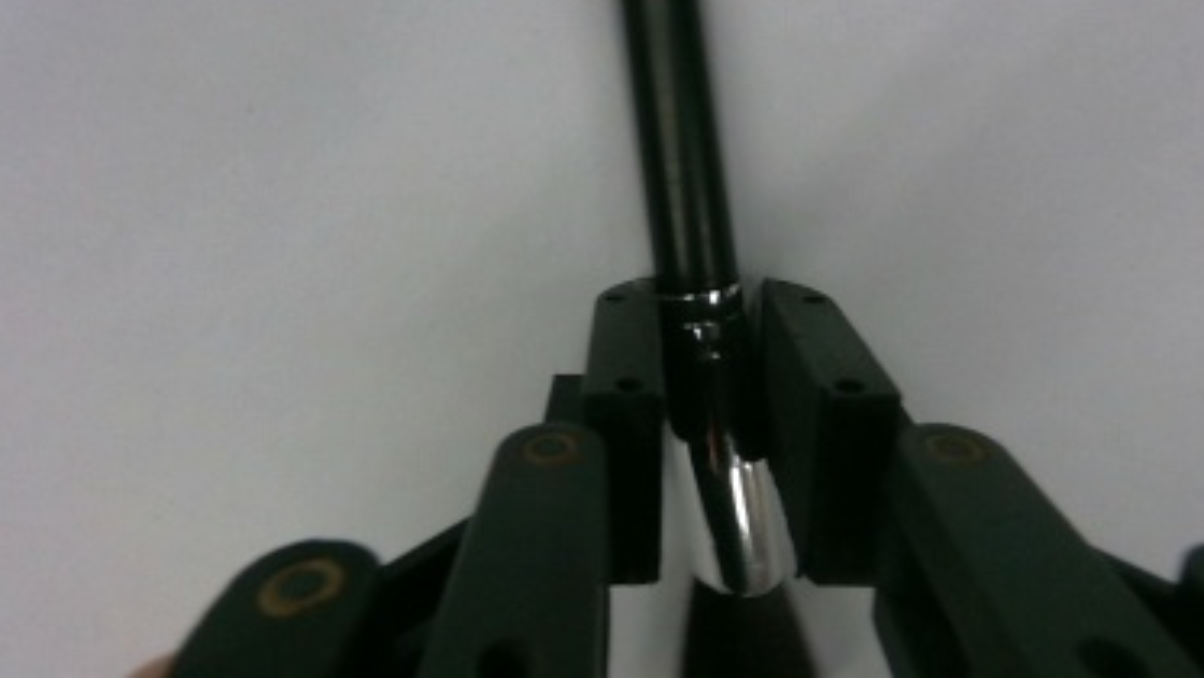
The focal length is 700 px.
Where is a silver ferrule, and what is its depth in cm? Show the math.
Pixel: (740, 540)
Edge pixels: (690, 296), (747, 594)
Apparent span = √((747 − 690)² + (594 − 296)²) = 303 px
Actual span ≈ 4.2 cm
Depth = focal length × actual span ÷ apparent span = 700 × 4.2 ÷ 303 = 9.7 cm
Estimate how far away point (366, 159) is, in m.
0.106
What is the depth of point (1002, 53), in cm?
10.4
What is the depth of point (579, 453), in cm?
6.6
